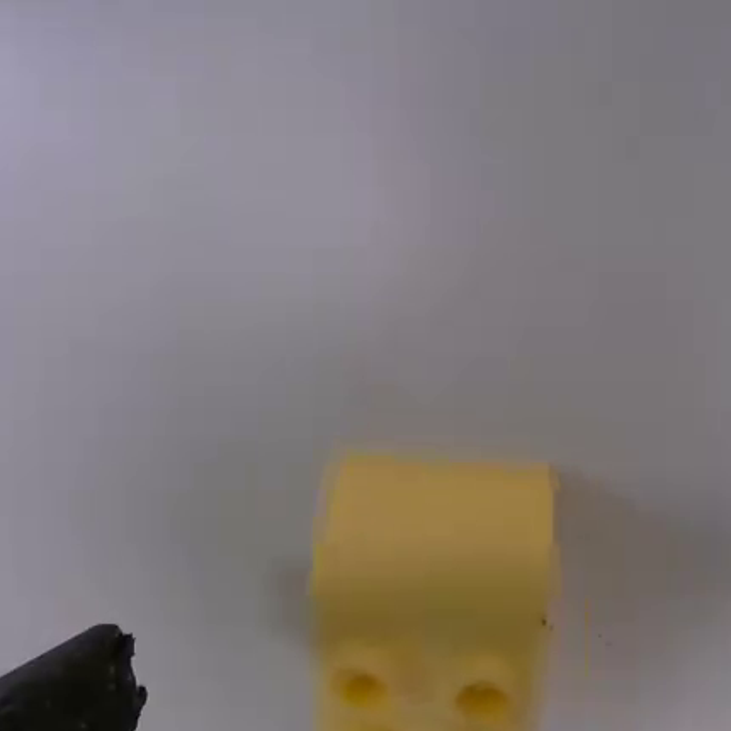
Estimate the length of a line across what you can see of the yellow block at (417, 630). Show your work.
True size ≈ 3.0 cm
Endpoints: (315, 623), (547, 639)
Size in pixels = √((547 - 315)² + (639 - 623)²) = 233 px
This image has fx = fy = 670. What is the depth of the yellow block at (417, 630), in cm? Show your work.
Depth = focal length × true size / size in pixels = 670 × 3.0 / 233 = 8.6 cm
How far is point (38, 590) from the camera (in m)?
0.115
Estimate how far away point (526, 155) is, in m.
0.081
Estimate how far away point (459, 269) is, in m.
0.087
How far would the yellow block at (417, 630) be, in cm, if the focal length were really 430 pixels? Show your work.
Depth = focal length × true size / size in pixels = 430 × 3.0 / 233 = 5.5 cm
